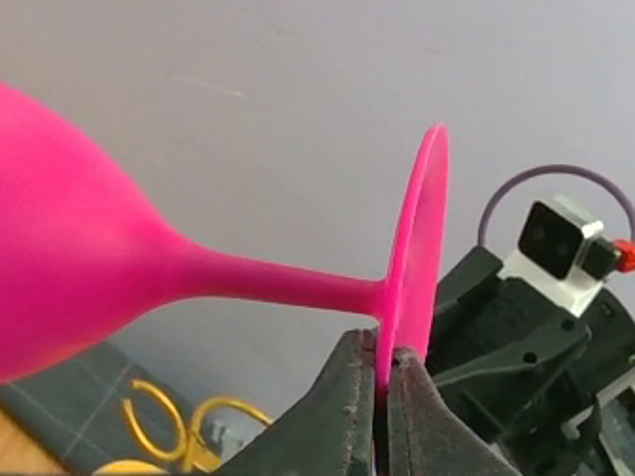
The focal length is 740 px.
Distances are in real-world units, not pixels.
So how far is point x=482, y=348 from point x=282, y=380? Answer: The distance of point x=482, y=348 from point x=282, y=380 is about 50.5 cm.
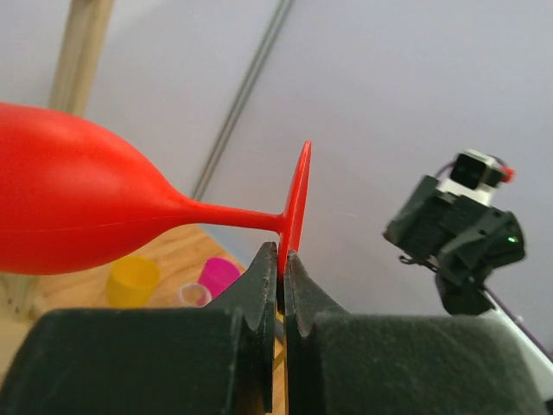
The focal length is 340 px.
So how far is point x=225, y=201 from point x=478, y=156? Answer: The distance of point x=225, y=201 from point x=478, y=156 is about 81.3 cm.
